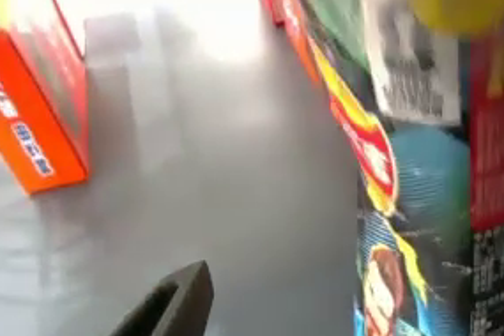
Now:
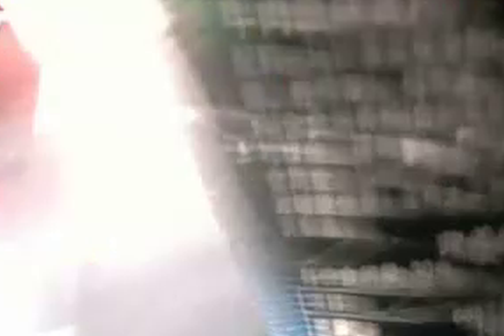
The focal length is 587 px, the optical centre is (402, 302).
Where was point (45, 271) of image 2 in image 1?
hidden
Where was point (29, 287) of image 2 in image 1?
hidden
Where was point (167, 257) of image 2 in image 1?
[278, 271]
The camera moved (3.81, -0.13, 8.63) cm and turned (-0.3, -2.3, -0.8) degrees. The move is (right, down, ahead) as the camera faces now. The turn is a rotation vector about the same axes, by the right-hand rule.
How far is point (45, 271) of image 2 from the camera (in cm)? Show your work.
In image 1: hidden, so can't triangulate
Estimated depth: about 22.5 cm
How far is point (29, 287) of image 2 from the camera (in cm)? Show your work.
In image 1: hidden, so can't triangulate
Estimated depth: about 21.9 cm
